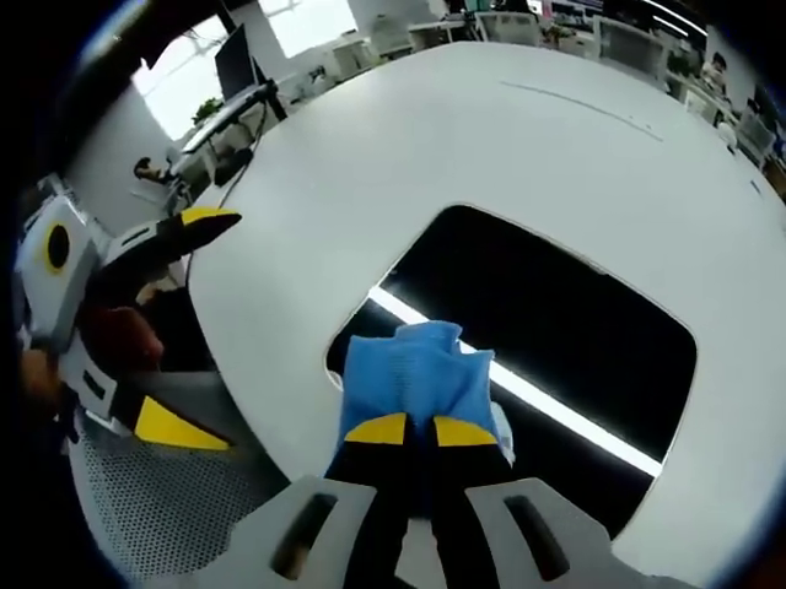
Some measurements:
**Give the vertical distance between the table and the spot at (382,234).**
It's 0.0 cm up.

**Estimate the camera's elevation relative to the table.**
The camera is at 14.9 cm.

